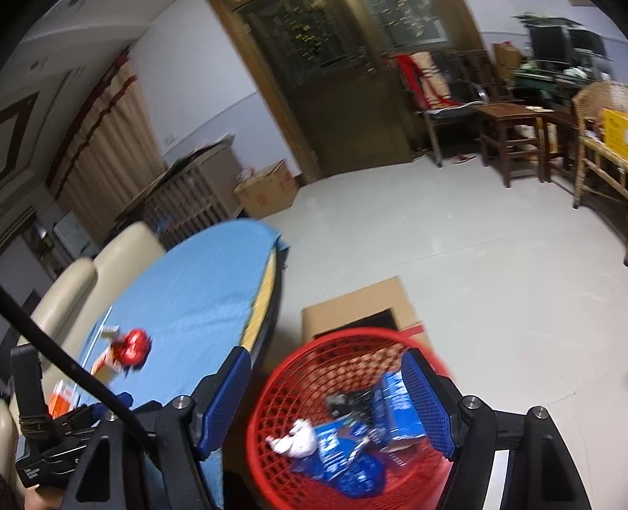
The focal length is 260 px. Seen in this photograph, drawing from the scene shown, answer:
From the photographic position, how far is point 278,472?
0.220m

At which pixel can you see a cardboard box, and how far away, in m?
(265, 190), 2.262 m

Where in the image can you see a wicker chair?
(611, 157)

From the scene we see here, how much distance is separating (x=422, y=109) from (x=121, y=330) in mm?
2171

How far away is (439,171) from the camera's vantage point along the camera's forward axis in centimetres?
176.8

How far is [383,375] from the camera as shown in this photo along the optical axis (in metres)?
0.273

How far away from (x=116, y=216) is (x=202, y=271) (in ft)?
8.254

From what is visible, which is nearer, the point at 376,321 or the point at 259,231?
the point at 376,321

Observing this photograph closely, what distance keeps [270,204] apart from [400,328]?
6.838 ft

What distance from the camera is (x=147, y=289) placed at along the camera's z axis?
66.9 centimetres

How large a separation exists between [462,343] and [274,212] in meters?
1.997

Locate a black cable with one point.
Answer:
(68,362)

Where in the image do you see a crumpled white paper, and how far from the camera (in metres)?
(296, 440), 0.259 metres

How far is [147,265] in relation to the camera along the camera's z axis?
101.1 centimetres

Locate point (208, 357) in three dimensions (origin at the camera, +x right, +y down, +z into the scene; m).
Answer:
(-0.147, 0.138, 0.315)

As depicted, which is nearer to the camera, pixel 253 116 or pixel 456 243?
pixel 456 243

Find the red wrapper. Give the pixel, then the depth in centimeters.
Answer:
[133, 350], 36.3 centimeters

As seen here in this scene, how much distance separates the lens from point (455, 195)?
1431mm

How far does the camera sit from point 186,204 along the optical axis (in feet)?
7.104

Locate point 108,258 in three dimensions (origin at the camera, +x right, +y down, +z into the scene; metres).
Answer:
(-0.872, -0.010, 0.842)

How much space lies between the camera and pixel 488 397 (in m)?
0.557

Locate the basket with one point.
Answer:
[278,404]

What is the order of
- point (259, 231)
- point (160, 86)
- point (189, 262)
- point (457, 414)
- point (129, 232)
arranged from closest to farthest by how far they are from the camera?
point (457, 414) < point (259, 231) < point (189, 262) < point (129, 232) < point (160, 86)
